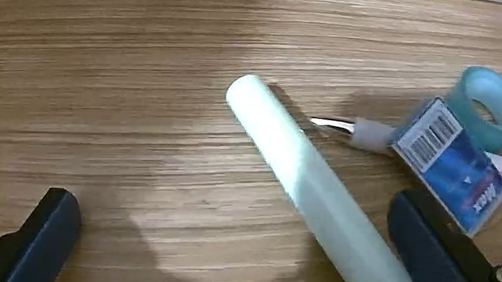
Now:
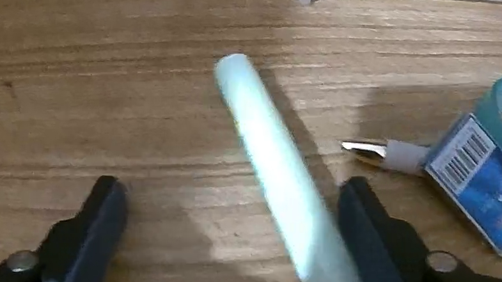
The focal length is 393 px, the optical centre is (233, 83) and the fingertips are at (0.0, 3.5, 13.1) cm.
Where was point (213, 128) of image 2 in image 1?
[184, 100]
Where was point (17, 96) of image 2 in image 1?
out of view
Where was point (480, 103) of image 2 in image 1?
[450, 91]
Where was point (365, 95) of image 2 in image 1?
[335, 76]
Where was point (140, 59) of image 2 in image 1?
[118, 33]
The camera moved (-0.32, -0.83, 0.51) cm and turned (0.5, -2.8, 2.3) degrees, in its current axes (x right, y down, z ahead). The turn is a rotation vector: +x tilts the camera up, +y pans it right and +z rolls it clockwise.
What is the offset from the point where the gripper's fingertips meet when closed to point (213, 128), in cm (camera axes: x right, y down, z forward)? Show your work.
Match in image 1: (184, 100)
Lens distortion: small
Corrected for the turn = (184, 100) rotated by (-0.5, 2.8, -2.3) degrees = (204, 105)
Shift in y = 105 - 128 = -23 px
Pixels from centre = 105 - 83 = 22 px
Depth = (focal length · move down - pixels from centre · move ahead) / shift = (393 · (-0.83) - 22 · 0.51) / (-23) = (-326.19 - 11.22) / (-23) = -337.41 / (-23) = 14.7 cm
Right of the camera = (x - centre x) · depth / focal length = (213 - 233) · 14.7 / 393 = -0.7 cm
Down from the camera = (y - centre y) · depth / focal length = (128 - 83) · 14.7 / 393 = 1.7 cm
Offset = (right, down, depth) - fingertips = (-0.7, 1.7, 14.7) - (0.0, 3.5, 13.1) = (-0.7, -1.8, 1.6) cm
Between the fingers? no
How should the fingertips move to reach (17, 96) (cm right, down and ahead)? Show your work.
Match in image 1: out of view, so can't triangulate
Estimated depth ≈ 15.0 cm
Right of the camera ≈ -9.2 cm
Down from the camera ≈ 0.6 cm
Offset = (right, down, depth) - fingertips = (-9.2, 0.6, 15.0) - (0.0, 3.5, 13.1) = (-9.2, -2.9, 1.9) cm
Between the fingers? no
